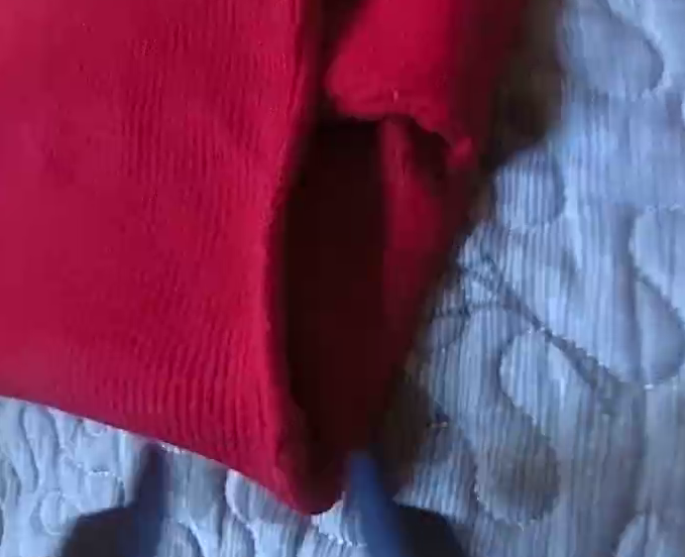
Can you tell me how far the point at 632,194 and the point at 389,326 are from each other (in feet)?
0.21

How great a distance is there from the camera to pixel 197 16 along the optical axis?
7.22 inches

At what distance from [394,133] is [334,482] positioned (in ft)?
0.27

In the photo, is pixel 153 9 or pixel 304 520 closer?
pixel 304 520

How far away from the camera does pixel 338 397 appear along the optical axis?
5.69 inches

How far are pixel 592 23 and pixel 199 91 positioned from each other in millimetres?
114

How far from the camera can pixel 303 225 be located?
5.97 inches

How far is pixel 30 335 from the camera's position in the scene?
197 millimetres

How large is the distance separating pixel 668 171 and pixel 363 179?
2.85 inches

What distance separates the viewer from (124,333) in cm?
17.5

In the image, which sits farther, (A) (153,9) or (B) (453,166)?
(A) (153,9)

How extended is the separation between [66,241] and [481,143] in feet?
0.45

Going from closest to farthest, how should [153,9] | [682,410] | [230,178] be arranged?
[682,410], [230,178], [153,9]

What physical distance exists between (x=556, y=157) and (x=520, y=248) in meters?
0.02

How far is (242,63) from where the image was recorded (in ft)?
0.56

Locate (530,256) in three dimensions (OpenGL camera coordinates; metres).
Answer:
(0.043, 0.005, -0.138)

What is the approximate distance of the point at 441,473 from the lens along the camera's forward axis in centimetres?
13.8

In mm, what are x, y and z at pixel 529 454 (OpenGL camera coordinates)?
(42, -38, -130)

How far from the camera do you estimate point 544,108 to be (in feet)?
0.47

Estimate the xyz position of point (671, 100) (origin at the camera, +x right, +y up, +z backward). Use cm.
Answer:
(7.8, 4.2, -12.7)

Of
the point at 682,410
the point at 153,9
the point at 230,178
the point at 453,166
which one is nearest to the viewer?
the point at 682,410

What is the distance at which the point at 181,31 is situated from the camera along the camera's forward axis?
18.5 cm
